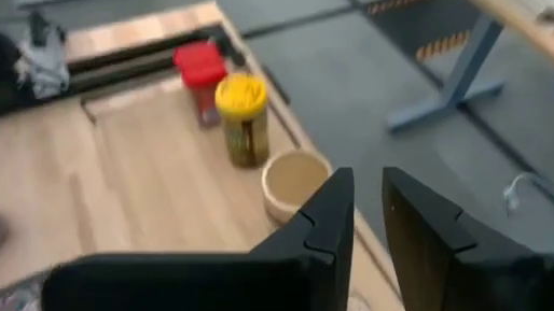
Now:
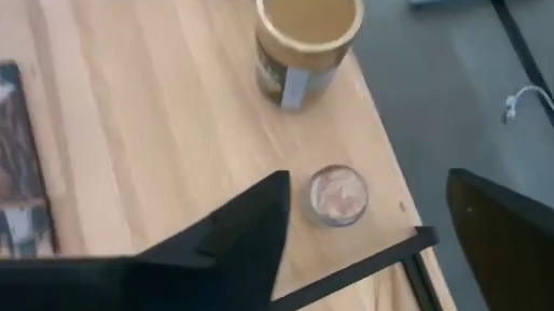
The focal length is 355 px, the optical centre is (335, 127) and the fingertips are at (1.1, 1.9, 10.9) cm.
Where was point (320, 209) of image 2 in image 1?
out of view
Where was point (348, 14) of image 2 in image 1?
[326, 178]
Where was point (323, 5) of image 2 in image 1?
[307, 176]
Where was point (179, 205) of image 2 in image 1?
out of view
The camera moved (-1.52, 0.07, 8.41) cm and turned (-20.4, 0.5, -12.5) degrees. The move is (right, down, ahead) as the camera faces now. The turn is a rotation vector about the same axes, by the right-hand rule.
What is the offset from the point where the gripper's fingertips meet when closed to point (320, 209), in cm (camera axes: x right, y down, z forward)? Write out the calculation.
Same point in image 1: out of view, so can't triangulate
Depth by eye ≈ 22.7 cm
Right of the camera = (x − centre x) × depth / focal length = (320 − 335) × 22.7 / 355 = -1.0 cm
Down from the camera = (y − centre y) × depth / focal length = (209 − 127) × 22.7 / 355 = 5.2 cm
From the fingertips = (right, down, depth) − fingertips = (-1.0, 5.2, 22.7) − (1.1, 1.9, 10.9) = (-2.1, 3.3, 11.8) cm
Between the fingers? no
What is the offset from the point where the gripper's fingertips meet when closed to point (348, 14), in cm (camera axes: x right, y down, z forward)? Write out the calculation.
Same point in image 1: (326, 178)
Lens distortion: small
With the camera's turn undone = (326, 178) rotated by (20.4, -0.5, 12.5) degrees = (326, 48)
Disparity in y = 48 − 14 = 34 px
Pixels from centre = 48 − 127 = -79 px
Depth = (focal length × move down − pixels from centre × move ahead) / disparity = (355 × 0.07 − (-79) × 8.41) / 34 = (24.85 − (-664.39)) / 34 = 689.24 / 34 = 20.3 cm
Right of the camera = (x − centre x) × depth / focal length = (348 − 335) × 20.3 / 355 = 0.7 cm
Down from the camera = (y − centre y) × depth / focal length = (14 − 127) × 20.3 / 355 = -6.5 cm
From the fingertips = (right, down, depth) − fingertips = (0.7, -6.5, 20.3) − (1.1, 1.9, 10.9) = (-0.4, -8.4, 9.4) cm
Between the fingers? no
